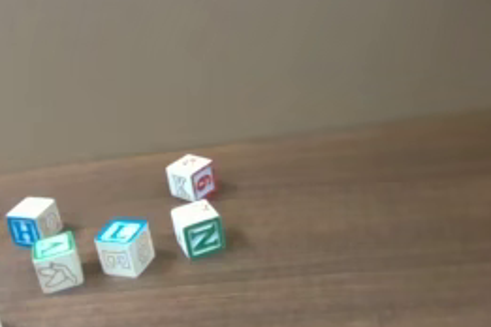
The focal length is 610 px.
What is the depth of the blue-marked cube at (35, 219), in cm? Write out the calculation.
Actual span ≈ 3.9 cm
Edges: (11, 228), (57, 212)
Apparent span = √((57 - 11)² + (228 - 212)²) = 49 px
Distance = focal length × actual span / apparent span = 610 × 3.9 / 49 = 48.6 cm
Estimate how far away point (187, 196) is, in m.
0.533
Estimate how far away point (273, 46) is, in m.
0.597
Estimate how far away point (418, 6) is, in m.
0.579
